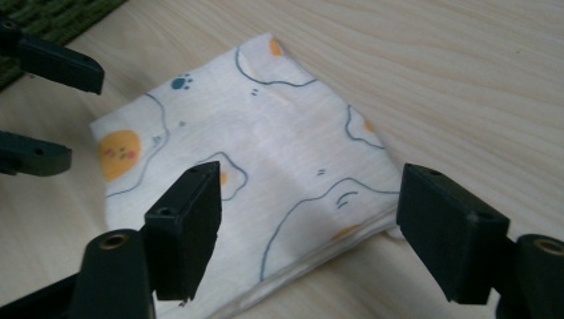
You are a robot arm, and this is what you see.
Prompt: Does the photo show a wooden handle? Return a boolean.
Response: False

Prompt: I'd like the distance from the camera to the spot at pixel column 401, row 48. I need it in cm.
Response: 19.0 centimetres.

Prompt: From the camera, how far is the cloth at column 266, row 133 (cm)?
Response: 17.0 centimetres.

